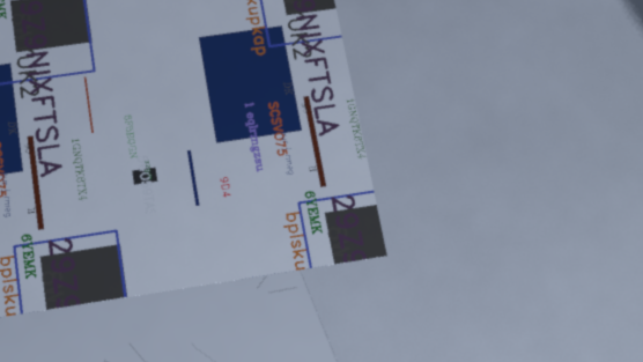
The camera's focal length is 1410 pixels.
Find the distance between point [13, 174] and the camera.
0.62 m
Roughly how far is point [302, 238] from point [16, 230] in the actual scene?
0.12 m
How far is point [489, 329] from point [13, 174]?
0.22 m
